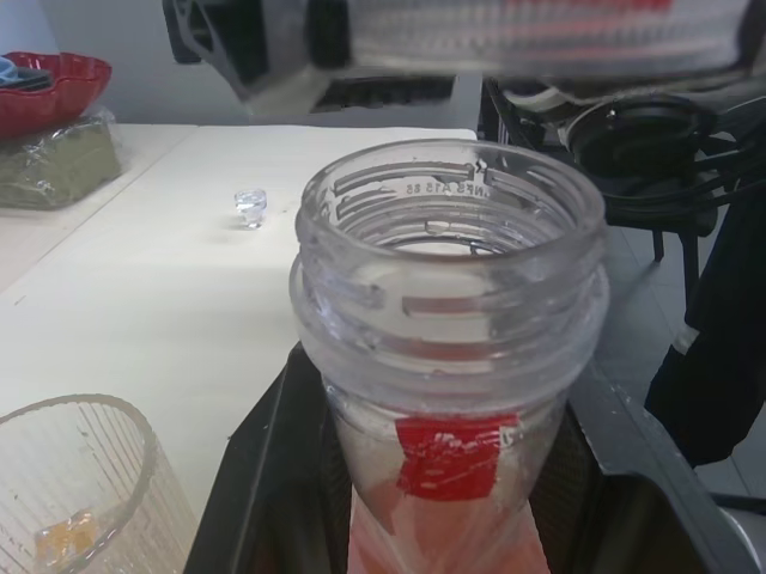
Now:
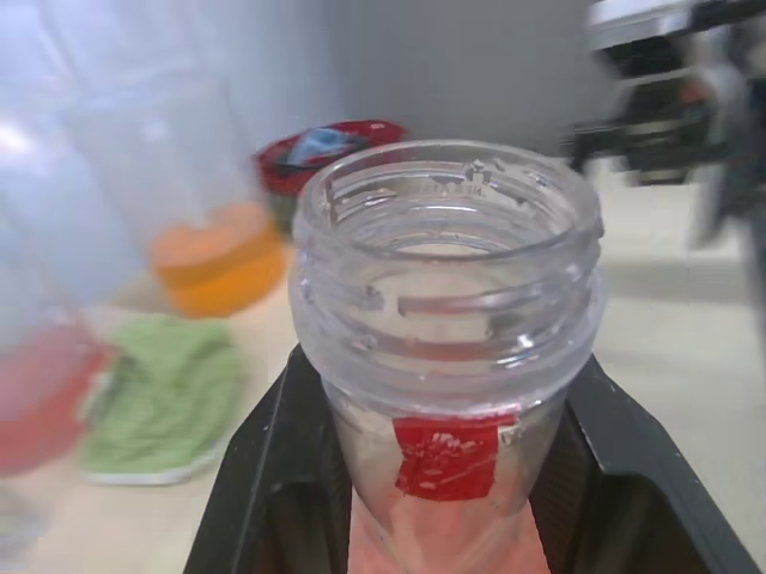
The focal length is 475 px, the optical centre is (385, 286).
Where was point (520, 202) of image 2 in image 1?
moved
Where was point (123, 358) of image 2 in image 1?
out of view
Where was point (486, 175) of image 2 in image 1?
moved
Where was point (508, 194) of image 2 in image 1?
moved
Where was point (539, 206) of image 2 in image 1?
moved
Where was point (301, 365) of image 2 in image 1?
on the gripper
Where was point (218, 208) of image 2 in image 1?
out of view
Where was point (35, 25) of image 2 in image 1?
out of view
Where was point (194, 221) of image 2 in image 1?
out of view
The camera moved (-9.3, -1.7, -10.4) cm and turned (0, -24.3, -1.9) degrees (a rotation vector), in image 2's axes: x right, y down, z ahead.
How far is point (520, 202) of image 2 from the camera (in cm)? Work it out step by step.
Same point in image 1: it moved, so can't triangulate
Estimated depth ≈ 6.8 cm
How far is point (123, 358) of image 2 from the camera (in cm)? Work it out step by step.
Same point in image 1: out of view, so can't triangulate
Estimated depth ≈ 45.1 cm
